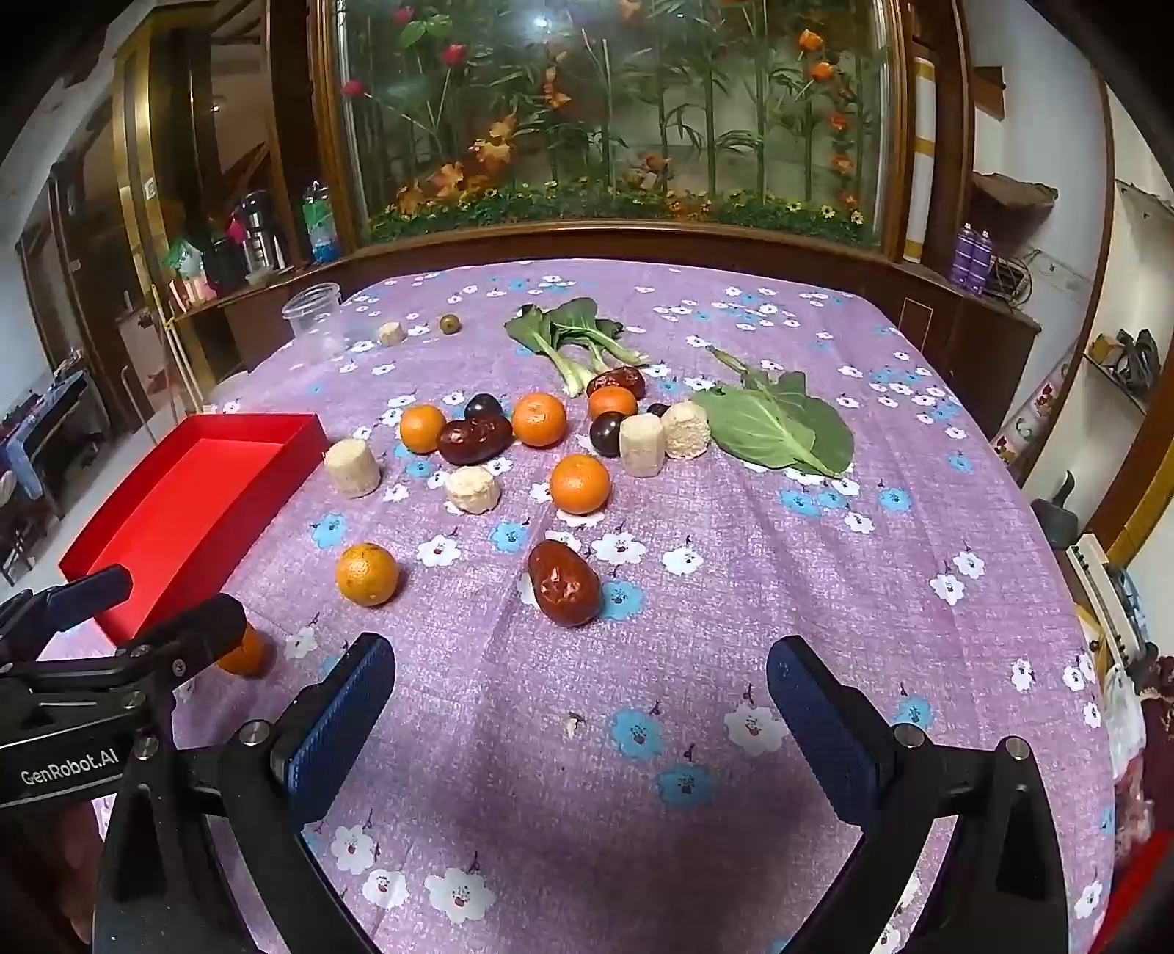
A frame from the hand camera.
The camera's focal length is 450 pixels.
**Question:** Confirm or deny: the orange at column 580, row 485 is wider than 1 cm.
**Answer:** yes

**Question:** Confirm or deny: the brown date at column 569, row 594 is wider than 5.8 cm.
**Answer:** no

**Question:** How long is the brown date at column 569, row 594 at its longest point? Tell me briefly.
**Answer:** Estimated 4.2 cm.

